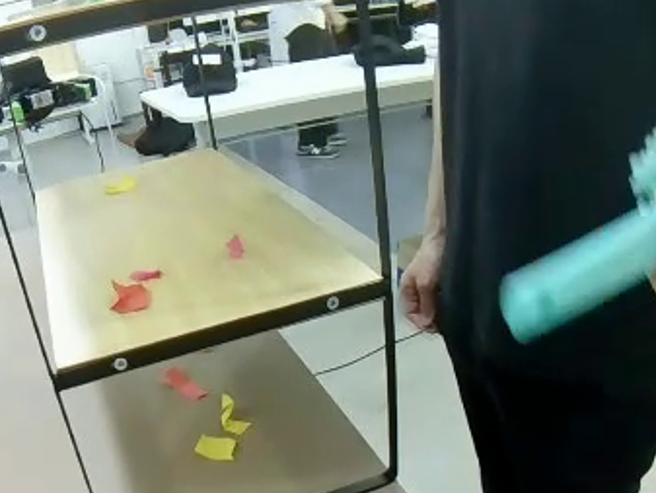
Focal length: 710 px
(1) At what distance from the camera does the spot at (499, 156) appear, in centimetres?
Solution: Approximately 58.3 centimetres.
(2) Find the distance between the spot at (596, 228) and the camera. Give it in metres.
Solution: Approximately 0.545 metres.
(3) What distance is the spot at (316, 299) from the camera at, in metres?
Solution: Approximately 0.382 metres.
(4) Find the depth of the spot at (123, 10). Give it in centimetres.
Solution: Approximately 33.5 centimetres.
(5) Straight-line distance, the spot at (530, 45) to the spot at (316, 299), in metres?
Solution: Approximately 0.281 metres.
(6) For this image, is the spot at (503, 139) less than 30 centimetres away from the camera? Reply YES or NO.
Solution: NO.
